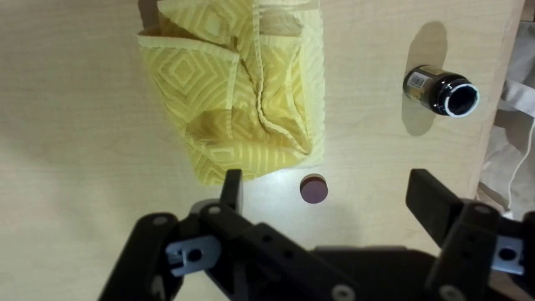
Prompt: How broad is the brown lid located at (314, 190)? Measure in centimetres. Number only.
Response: 4.0

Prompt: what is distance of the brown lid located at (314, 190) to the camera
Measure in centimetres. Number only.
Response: 44.5

